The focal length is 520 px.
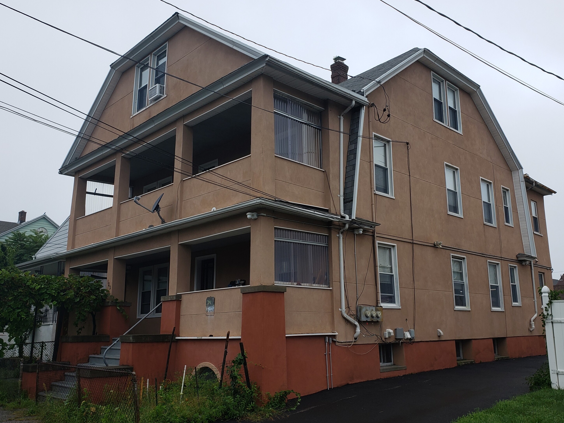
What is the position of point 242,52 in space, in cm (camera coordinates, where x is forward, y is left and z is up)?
(1266, 97, 386)

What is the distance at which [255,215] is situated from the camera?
36.7 feet

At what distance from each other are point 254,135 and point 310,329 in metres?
4.56

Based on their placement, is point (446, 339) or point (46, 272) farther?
point (46, 272)

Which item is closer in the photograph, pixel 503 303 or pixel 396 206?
pixel 396 206

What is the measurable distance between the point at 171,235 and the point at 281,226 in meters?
3.62

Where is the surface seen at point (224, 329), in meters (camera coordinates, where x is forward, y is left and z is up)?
(11.58, 1.28, -2.64)

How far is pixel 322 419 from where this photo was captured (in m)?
9.25

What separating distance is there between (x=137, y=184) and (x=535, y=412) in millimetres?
15990

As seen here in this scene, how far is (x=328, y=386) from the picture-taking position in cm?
1177

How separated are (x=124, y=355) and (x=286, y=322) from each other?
3992 millimetres

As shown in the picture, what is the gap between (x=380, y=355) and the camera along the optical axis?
46.5 feet

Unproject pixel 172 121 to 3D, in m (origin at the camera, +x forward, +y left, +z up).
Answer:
(14.70, 3.08, 2.55)

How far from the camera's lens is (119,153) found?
1663 centimetres

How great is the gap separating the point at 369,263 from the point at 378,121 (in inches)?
164

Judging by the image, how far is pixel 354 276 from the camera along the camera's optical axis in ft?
42.7

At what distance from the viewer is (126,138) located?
1611cm

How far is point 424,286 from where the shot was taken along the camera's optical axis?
15.3m

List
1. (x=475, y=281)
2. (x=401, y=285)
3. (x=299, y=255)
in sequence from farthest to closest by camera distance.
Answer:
(x=475, y=281) → (x=401, y=285) → (x=299, y=255)

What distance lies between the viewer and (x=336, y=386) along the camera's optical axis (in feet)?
39.2

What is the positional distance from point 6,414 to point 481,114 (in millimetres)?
18159

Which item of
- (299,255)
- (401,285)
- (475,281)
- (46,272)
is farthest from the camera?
(46,272)
